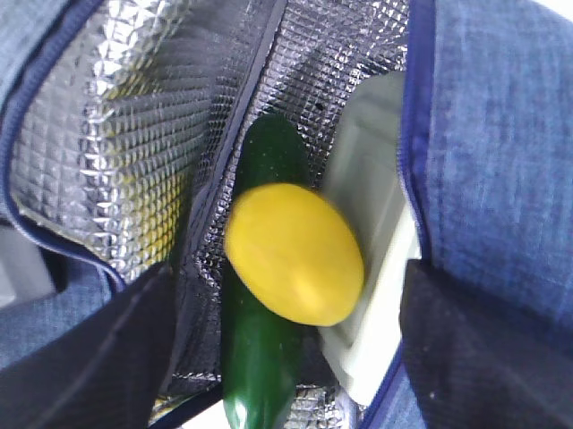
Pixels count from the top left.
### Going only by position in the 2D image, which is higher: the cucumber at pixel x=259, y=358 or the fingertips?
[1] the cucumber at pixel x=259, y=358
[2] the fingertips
[2] the fingertips

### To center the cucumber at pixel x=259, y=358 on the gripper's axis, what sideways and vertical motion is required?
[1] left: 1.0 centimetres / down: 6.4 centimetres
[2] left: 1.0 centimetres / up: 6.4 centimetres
[1] left: 1.0 centimetres / down: 6.4 centimetres

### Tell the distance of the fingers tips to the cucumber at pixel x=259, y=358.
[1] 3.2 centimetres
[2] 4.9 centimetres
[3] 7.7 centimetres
[3] 7.7 centimetres

